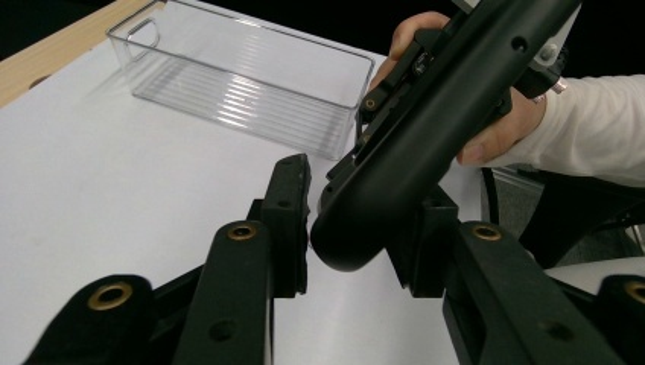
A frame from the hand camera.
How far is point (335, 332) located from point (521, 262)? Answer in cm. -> 21.1 centimetres
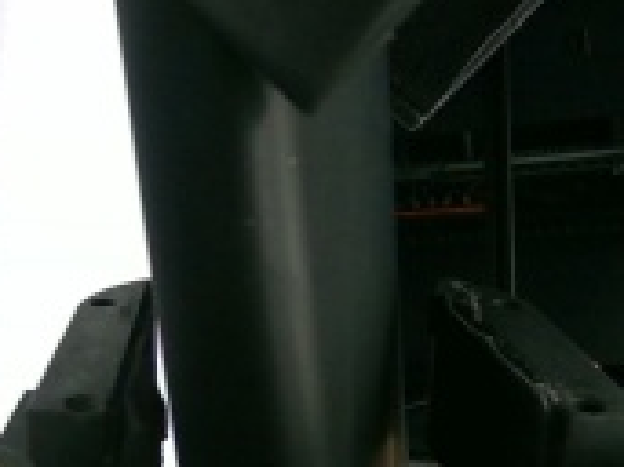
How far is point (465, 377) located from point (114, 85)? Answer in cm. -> 23.9 centimetres
